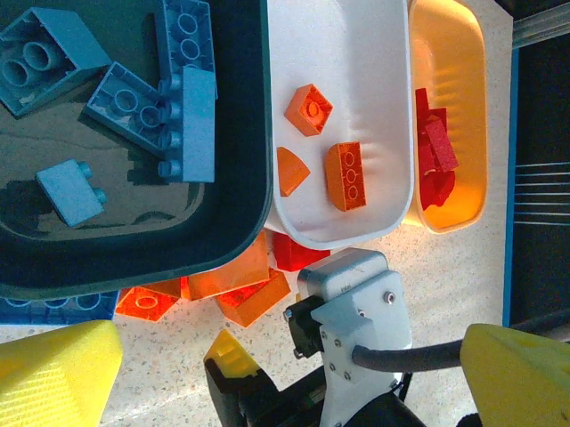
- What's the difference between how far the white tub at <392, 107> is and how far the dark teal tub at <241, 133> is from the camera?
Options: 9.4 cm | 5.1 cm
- 9.4 cm
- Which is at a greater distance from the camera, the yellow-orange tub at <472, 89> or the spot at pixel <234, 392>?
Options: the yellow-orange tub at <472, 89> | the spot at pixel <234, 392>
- the yellow-orange tub at <472, 89>
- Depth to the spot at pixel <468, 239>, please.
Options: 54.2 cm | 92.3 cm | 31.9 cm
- 54.2 cm
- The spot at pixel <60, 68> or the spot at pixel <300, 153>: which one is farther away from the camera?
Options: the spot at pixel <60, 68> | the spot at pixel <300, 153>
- the spot at pixel <300, 153>
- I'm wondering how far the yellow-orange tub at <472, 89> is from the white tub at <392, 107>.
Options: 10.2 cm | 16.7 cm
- 16.7 cm
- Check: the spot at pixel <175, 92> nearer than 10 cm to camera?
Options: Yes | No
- No
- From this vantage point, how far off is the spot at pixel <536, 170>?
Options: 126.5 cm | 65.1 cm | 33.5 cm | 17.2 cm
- 65.1 cm
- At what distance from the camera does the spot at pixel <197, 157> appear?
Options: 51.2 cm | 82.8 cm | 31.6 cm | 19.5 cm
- 19.5 cm
